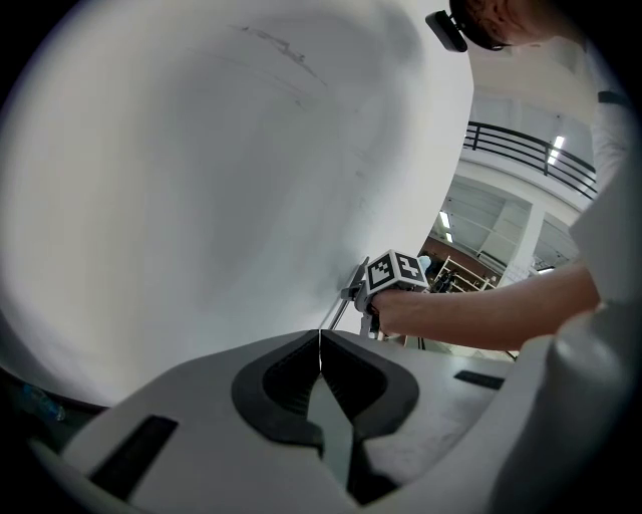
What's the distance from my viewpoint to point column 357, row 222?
0.328 m.

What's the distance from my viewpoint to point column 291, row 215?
0.238 m.

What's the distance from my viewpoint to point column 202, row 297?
0.215 m.

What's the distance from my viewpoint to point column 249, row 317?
0.293 m.

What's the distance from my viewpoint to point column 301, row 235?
0.266 m.

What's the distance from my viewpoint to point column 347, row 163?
0.242 m.

